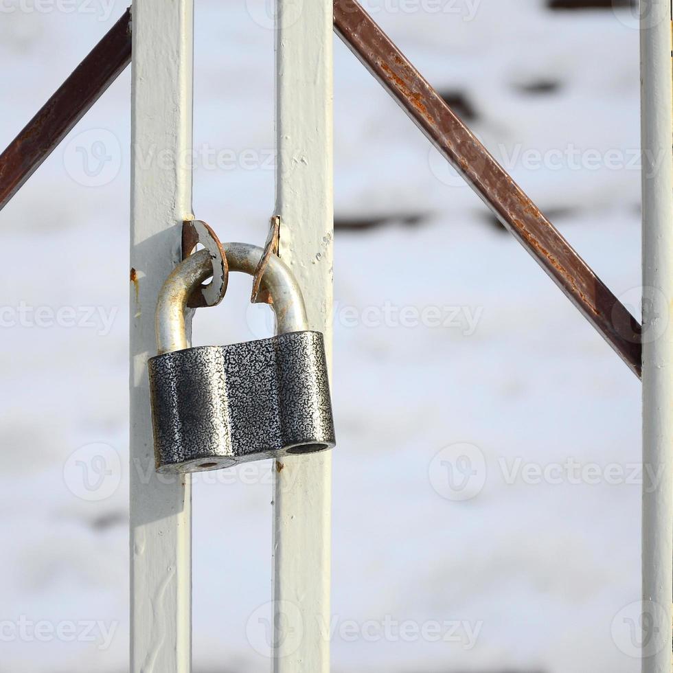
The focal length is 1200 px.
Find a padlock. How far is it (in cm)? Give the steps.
Pixel: (236, 377)
Opposite edges: (234, 463), (240, 243)
Apparent span = sqrt((240 - 234)**2 + (463 - 243)**2) = 220 px
Real span ~ 9.8 cm
Depth = focal length * real span / apparent span = 1200 * 9.8 / 220 = 53.5 cm
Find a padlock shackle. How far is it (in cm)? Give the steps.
Pixel: (204, 270)
Opposite edges: (157, 303), (296, 281)
Apparent span = sqrt((296 - 157)**2 + (303 - 281)**2) = 141 px
Real span ~ 6.5 cm
Depth = focal length * real span / apparent span = 1200 * 6.5 / 141 = 55.3 cm
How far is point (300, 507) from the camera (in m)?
0.589
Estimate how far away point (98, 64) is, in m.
0.614
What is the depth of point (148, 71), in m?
0.591
